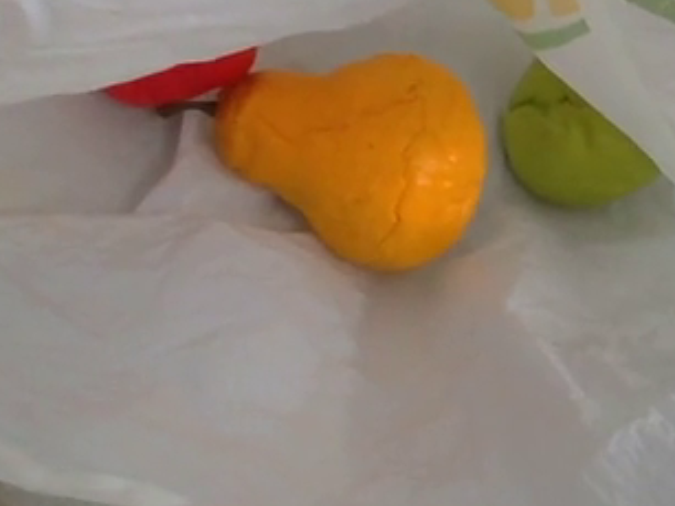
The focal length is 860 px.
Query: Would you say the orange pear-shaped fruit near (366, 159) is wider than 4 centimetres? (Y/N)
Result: Y.
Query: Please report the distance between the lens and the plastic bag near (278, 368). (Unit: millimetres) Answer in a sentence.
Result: In this image, the depth of the plastic bag near (278, 368) is roughly 267 millimetres.
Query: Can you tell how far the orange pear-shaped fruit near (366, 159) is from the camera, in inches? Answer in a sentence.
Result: Relative to the camera, the orange pear-shaped fruit near (366, 159) sits at a depth of 10.5 inches.
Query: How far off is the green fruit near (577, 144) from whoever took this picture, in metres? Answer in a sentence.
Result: Seen from the camera, the green fruit near (577, 144) lies at a depth of 0.324 metres.
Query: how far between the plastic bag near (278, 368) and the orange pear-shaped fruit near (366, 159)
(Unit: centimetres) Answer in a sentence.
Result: From the plastic bag near (278, 368) to the orange pear-shaped fruit near (366, 159) it is 7.0 centimetres.
